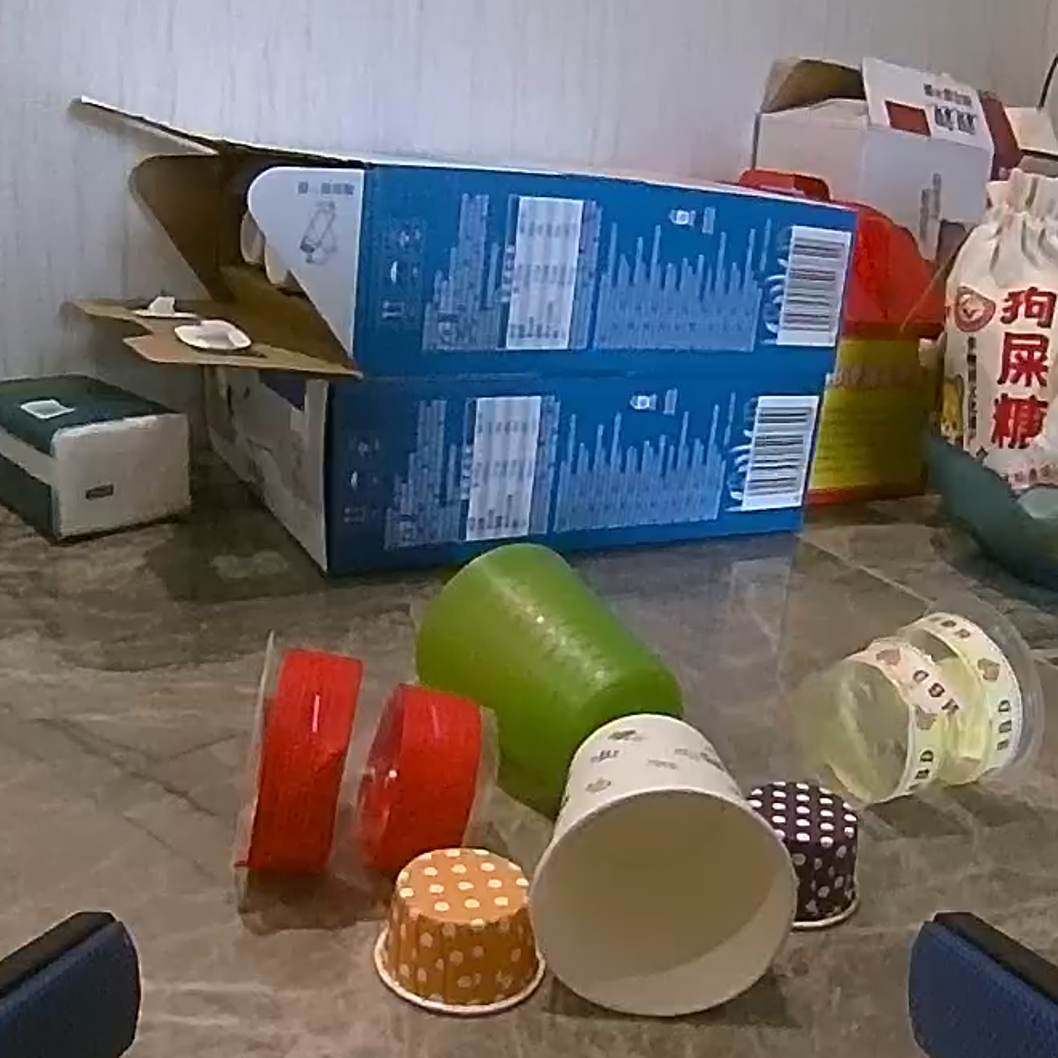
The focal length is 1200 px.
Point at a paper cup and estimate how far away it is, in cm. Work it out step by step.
Pixel: (659, 890)
Endpoints: (554, 834), (790, 912)
Size in the image = sqrt((790 - 554)^2 + (912 - 834)^2) = 249 px
Real size: about 6.8 cm
Distance from the camera = focal length * real size / size in the image = 1200 * 6.8 / 249 = 32.8 cm
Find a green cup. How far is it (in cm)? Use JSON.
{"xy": [516, 630], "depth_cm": 42.0}
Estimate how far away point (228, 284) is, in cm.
72.7
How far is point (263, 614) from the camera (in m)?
0.556
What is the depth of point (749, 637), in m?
0.573
